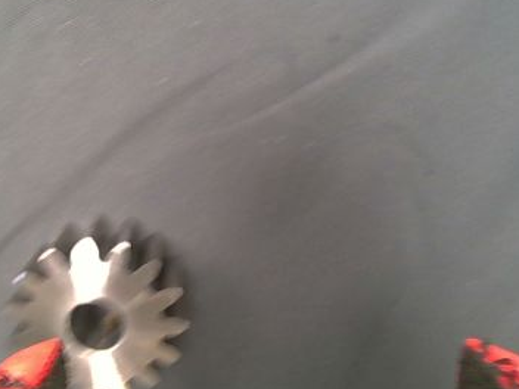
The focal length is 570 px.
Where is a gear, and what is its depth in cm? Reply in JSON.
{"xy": [83, 298], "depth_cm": 15.4}
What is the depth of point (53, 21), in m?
0.163
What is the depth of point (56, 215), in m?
0.178
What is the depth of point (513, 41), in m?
0.172
